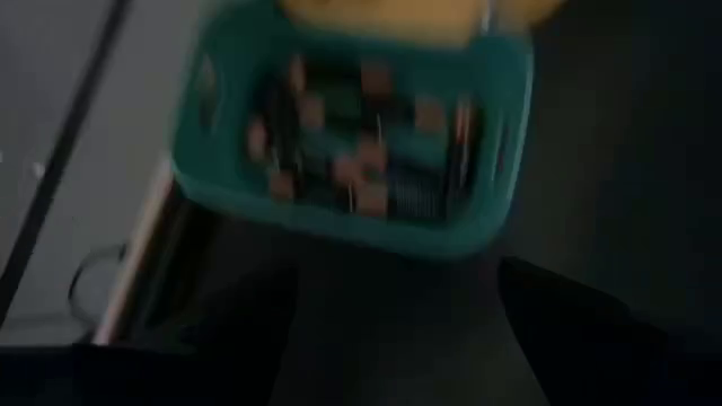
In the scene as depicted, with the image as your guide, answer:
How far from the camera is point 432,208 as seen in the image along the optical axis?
8.01 inches

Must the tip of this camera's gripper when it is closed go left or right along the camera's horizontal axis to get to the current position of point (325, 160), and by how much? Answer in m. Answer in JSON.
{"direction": "left", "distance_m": 0.032}

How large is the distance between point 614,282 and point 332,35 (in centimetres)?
20.3

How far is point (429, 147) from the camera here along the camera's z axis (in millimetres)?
208

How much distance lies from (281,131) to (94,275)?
1.20 metres

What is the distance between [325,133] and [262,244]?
0.252 feet

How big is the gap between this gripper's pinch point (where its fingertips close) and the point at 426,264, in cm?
10.4

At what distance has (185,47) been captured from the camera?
1.16 m

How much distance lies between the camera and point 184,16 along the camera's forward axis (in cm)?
117.5

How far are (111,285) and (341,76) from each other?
118.6 cm

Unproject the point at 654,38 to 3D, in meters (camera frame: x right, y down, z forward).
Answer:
(0.167, -0.096, 0.207)

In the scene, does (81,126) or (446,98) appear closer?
(446,98)

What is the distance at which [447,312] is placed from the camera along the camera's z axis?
0.20m

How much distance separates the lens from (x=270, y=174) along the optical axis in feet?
0.71

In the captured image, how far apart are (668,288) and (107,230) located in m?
1.32

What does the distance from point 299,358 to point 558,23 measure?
0.25 meters

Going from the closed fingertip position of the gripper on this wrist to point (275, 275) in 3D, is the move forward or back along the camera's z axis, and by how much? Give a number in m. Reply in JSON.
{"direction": "back", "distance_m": 0.021}

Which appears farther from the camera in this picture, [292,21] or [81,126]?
[81,126]

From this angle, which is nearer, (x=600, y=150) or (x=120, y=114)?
(x=600, y=150)

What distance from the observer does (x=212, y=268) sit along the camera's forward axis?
0.22 m

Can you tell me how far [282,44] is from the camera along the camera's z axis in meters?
0.21

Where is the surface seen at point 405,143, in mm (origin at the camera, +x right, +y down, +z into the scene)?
(24, -36, 210)

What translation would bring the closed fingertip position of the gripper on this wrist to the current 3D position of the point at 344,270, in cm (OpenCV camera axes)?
(-2.1, 1.8, 10.5)

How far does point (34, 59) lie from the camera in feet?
4.06

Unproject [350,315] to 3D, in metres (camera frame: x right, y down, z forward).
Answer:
(-0.008, 0.063, 0.211)
